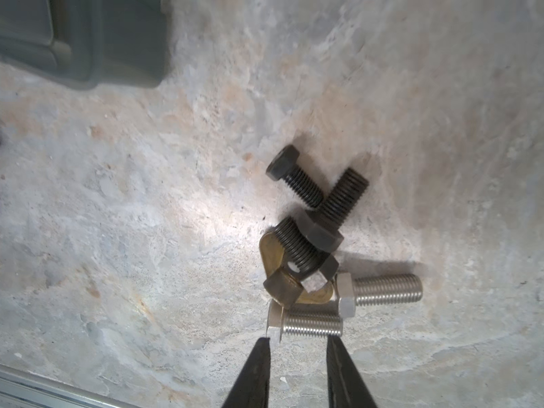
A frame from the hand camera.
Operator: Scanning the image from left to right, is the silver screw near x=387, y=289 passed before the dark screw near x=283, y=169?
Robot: no
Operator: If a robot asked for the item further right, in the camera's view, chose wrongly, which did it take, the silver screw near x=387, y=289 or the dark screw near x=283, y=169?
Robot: the dark screw
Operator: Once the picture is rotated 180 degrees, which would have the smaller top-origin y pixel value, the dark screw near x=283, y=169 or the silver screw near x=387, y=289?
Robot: the silver screw
